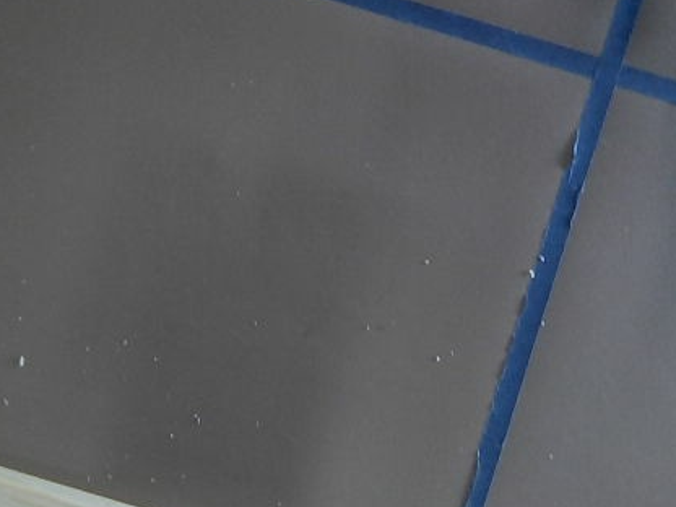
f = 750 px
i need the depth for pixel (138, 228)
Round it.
34 centimeters
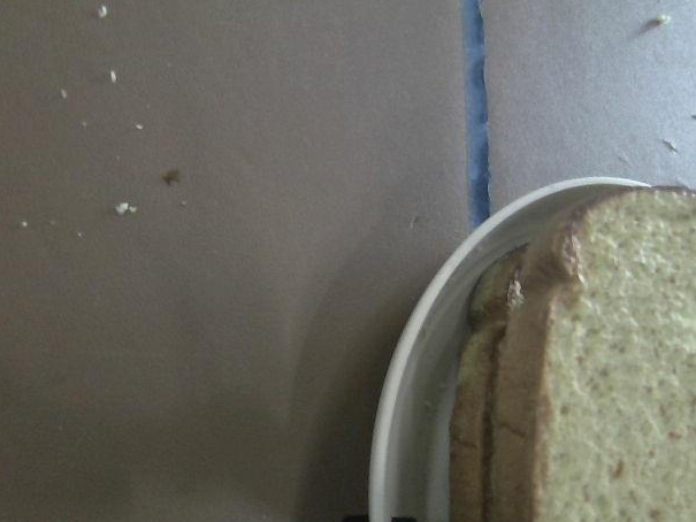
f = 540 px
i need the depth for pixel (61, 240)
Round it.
14 centimeters
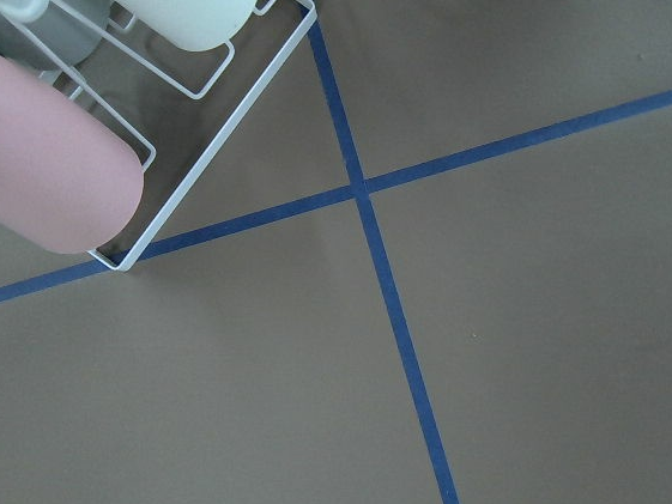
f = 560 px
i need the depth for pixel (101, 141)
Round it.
30 centimeters
